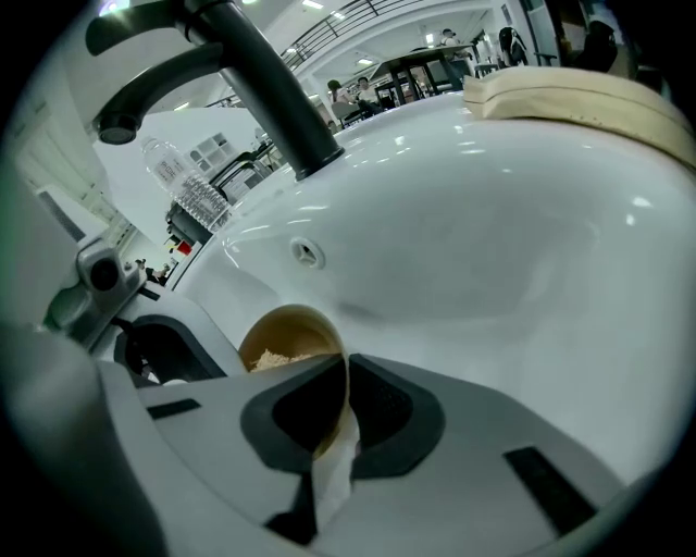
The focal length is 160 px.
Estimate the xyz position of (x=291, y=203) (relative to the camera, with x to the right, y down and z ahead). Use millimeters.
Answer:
(-41, -51, 111)

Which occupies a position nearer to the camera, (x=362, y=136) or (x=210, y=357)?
(x=210, y=357)

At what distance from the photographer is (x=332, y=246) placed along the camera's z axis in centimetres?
10.5

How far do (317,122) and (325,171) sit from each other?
0.04 m

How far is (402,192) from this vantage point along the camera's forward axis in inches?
2.86

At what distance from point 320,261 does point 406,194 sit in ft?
0.24

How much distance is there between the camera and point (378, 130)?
92 mm

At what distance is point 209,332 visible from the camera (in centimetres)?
8.4

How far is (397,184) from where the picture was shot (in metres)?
0.07

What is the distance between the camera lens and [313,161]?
104 millimetres

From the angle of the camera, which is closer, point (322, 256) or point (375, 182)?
point (375, 182)

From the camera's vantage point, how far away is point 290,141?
9.4cm

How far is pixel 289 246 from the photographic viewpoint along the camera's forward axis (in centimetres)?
12.1

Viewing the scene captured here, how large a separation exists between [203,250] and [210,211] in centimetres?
7.5

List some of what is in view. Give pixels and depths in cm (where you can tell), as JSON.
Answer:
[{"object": "drain", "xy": [305, 252], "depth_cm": 11.8}, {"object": "tan bowl", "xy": [285, 329]}]

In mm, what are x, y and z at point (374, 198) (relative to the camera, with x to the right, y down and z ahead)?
(14, -39, 80)

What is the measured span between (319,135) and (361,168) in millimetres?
51
